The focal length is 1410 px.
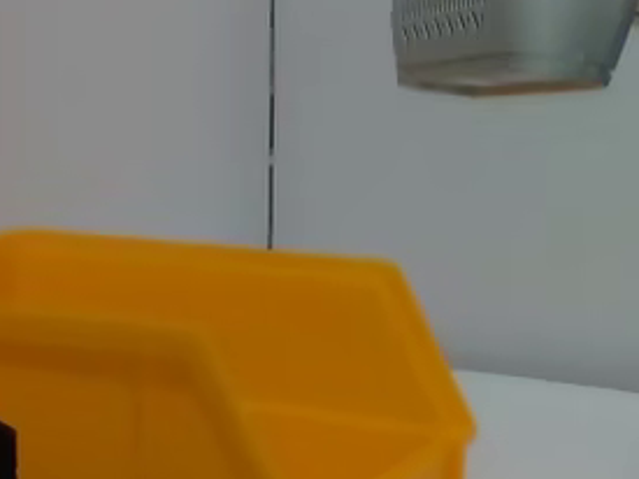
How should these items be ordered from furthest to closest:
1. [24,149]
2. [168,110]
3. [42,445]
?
[168,110] → [24,149] → [42,445]

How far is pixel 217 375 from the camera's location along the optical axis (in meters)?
0.421

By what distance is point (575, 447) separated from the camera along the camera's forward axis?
72.3 centimetres

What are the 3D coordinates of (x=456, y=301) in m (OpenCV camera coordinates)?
(0.087, 0.039, 0.897)

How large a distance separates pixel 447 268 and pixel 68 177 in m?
0.263

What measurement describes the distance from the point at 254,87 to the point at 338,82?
0.055m

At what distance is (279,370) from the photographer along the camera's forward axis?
21.97 inches

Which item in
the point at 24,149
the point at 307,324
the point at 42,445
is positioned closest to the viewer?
the point at 42,445

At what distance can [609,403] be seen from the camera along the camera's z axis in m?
0.809

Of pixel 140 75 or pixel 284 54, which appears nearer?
pixel 140 75

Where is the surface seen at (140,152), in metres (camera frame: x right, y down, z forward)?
(-0.102, -0.050, 0.807)

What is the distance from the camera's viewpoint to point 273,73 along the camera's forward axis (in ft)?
3.047

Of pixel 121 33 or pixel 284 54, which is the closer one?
pixel 121 33

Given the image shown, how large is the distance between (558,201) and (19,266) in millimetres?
371

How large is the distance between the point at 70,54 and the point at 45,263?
0.175m

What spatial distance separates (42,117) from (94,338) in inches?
12.19

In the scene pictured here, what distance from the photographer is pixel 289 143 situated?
0.931 metres

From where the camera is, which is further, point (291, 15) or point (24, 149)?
point (291, 15)

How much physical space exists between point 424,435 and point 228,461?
0.125m

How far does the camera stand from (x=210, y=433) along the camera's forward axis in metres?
0.427

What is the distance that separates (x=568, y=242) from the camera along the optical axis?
86.2 cm

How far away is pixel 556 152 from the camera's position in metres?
0.857

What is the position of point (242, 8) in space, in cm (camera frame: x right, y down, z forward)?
(-4.9, -14.8, 89.6)
